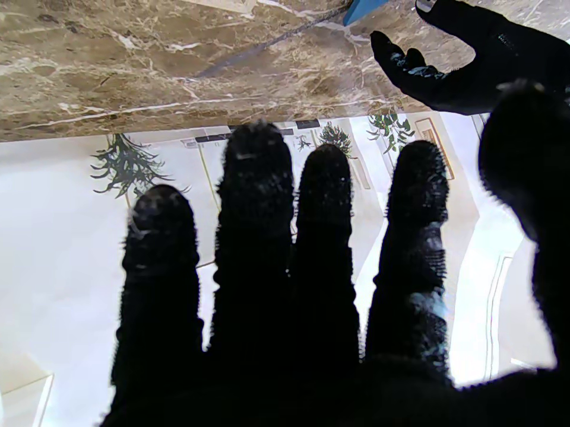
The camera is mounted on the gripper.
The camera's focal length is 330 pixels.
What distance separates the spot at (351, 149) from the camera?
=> 64.4cm
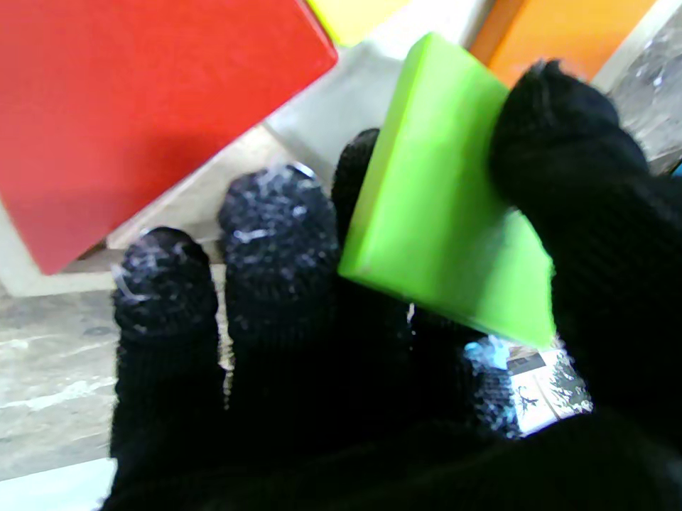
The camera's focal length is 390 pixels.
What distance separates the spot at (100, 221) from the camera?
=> 10.0cm
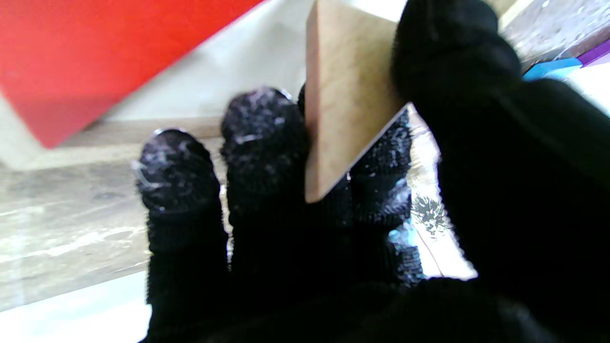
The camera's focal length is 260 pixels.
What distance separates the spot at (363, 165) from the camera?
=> 8.7cm
